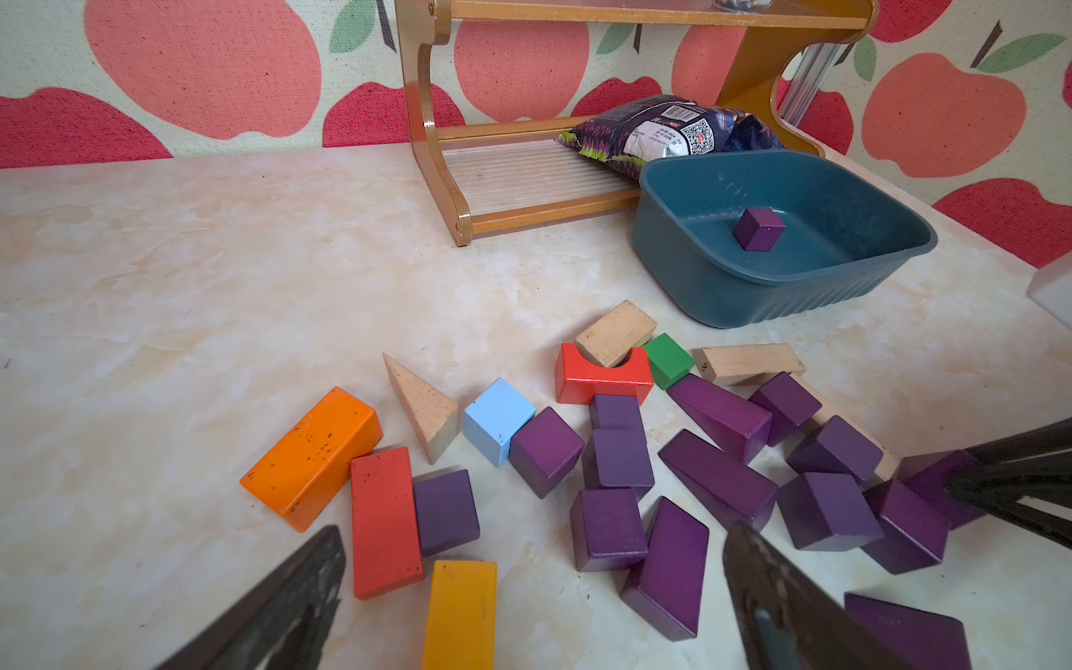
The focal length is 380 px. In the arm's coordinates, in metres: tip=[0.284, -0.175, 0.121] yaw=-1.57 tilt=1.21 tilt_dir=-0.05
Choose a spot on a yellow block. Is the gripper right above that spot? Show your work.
Yellow block: pixel (459, 633)
Spot straight below the gripper: (503, 611)
Gap right in the image ≈ -0.019 m
Gap up in the image ≈ -0.009 m
Image right, in the arm's axes = (cos(yaw), sin(yaw)) = (cos(-1.57), sin(-1.57)) = (0.001, -1.000)
Image up, in the arm's axes = (-sin(yaw), cos(yaw)) = (1.000, 0.001)
Move = gap right × image right + gap up × image up = -0.019 × (0.001, -1.000) + (-0.009) × (1.000, 0.001) = (-0.009, 0.019) m
Target = tip + move = (0.284, -0.175) + (-0.009, 0.019) = (0.275, -0.156) m
Length of the move = √((-0.009)² + 0.019²) = 0.021 m
Lined up (within 0.02 m)? 0.021 ≥ 0.02, so no
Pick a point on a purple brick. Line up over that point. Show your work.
Purple brick: pixel (735, 422)
Spot straight below the gripper: (503, 611)
Gap right in the image ≈ 0.139 m
Gap up in the image ≈ 0.090 m
Image right, in the arm's axes = (cos(yaw), sin(yaw)) = (cos(-1.57), sin(-1.57)) = (0.001, -1.000)
Image up, in the arm's axes = (-sin(yaw), cos(yaw)) = (1.000, 0.001)
Move = gap right × image right + gap up × image up = 0.139 × (0.001, -1.000) + 0.090 × (1.000, 0.001) = (0.090, -0.139) m
Target = tip + move = (0.284, -0.175) + (0.090, -0.139) = (0.374, -0.314) m
Length of the move = √(0.090² + (-0.139)²) = 0.166 m
Already lined up (within 0.02 m)? 0.166 ≥ 0.02, so no
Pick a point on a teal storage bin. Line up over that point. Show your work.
Teal storage bin: pixel (850, 235)
Spot straight below the gripper: (503, 611)
Gap right in the image ≈ 0.324 m
Gap up in the image ≈ 0.280 m
Image right, in the arm's axes = (cos(yaw), sin(yaw)) = (cos(-1.57), sin(-1.57)) = (0.001, -1.000)
Image up, in the arm's axes = (-sin(yaw), cos(yaw)) = (1.000, 0.001)
Move = gap right × image right + gap up × image up = 0.324 × (0.001, -1.000) + 0.280 × (1.000, 0.001) = (0.280, -0.324) m
Target = tip + move = (0.284, -0.175) + (0.280, -0.324) = (0.564, -0.499) m
Length of the move = √(0.280² + (-0.324)²) = 0.428 m
Already lined up (within 0.02 m)? 0.428 ≥ 0.02, so no
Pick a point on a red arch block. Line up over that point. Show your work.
Red arch block: pixel (582, 380)
Spot straight below the gripper: (503, 611)
Gap right in the image ≈ 0.043 m
Gap up in the image ≈ 0.108 m
Image right, in the arm's axes = (cos(yaw), sin(yaw)) = (cos(-1.57), sin(-1.57)) = (0.001, -1.000)
Image up, in the arm's axes = (-sin(yaw), cos(yaw)) = (1.000, 0.001)
Move = gap right × image right + gap up × image up = 0.043 × (0.001, -1.000) + 0.108 × (1.000, 0.001) = (0.108, -0.043) m
Target = tip + move = (0.284, -0.175) + (0.108, -0.043) = (0.392, -0.218) m
Length of the move = √(0.108² + (-0.043)²) = 0.116 m
Already lined up (within 0.02 m)? 0.116 ≥ 0.02, so no
